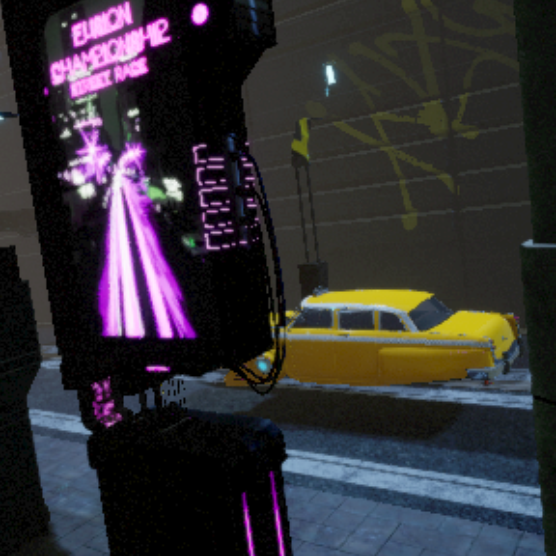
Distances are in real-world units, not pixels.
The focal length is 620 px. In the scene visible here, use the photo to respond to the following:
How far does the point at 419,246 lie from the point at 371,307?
7.57 m

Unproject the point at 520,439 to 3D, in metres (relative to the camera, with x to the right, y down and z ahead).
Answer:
(3.50, 2.38, 9.70)

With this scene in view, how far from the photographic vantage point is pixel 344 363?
413 inches

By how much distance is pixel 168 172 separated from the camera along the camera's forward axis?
4.41 metres

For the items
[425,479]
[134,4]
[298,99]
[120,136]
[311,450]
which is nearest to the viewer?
[134,4]

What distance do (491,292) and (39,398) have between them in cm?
1172

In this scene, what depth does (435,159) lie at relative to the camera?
16.6m

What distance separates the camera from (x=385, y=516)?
25.5ft

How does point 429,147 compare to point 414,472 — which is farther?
point 429,147

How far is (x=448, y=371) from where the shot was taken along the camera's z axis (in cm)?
960

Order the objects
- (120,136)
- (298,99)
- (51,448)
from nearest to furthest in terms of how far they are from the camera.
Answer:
(120,136), (51,448), (298,99)

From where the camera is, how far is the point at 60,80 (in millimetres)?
4825

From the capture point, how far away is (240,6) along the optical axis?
392 cm

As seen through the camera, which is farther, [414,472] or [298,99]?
[298,99]

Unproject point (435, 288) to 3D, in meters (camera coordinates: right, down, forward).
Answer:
(4.14, 0.28, 17.45)

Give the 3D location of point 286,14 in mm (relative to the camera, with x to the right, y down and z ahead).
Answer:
(161, -7654, 18069)

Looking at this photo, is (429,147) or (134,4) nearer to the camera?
(134,4)

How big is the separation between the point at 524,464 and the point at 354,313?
4125mm

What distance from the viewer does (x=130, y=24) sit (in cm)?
436

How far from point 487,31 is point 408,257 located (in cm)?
594

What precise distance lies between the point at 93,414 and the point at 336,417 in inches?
260

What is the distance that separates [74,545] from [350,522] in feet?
11.4

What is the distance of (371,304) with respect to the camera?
10.5 metres
